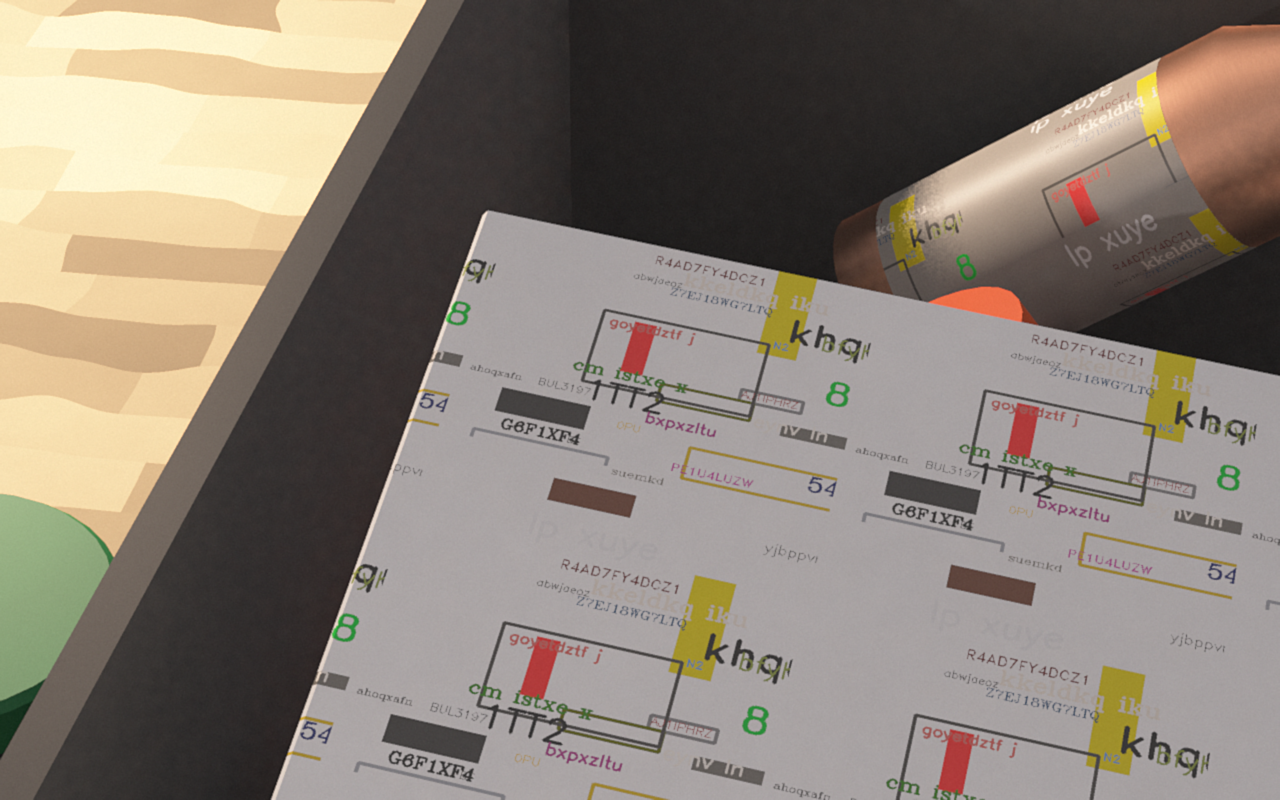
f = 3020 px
Between the point at <394, 281> and the point at <283, 218>, the lens is nearest to the point at <394, 281>.
In this photo, of the point at <230, 782> and the point at <271, 16>, the more distant one is the point at <271, 16>.
The point at <391, 686> lies at roughly 0.500 m from the camera.
In this image, the point at <50, 558> is behind the point at <638, 256> by roughly 0.127 m.
